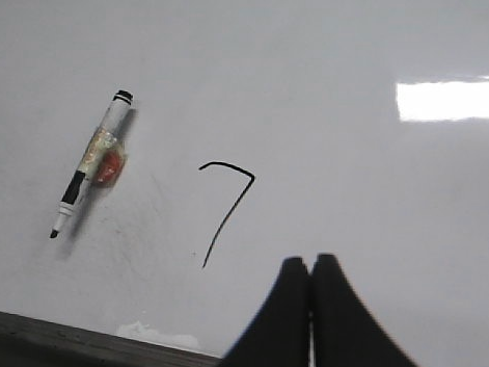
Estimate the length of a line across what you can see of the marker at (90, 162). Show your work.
True size ≈ 13.8 cm
Edge pixels: (51, 237), (129, 92)
Size in pixels = √((129 - 51)² + (237 - 92)²) = 165 px
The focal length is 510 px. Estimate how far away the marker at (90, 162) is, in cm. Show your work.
Distance = focal length · true size / size in pixels = 510 · 13.8 / 165 = 42.7 cm
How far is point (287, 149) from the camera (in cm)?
40.6
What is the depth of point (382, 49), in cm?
41.3
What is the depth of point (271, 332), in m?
0.081
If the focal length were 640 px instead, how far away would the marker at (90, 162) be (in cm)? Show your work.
Distance = focal length · true size / size in pixels = 640 · 13.8 / 165 = 53.5 cm
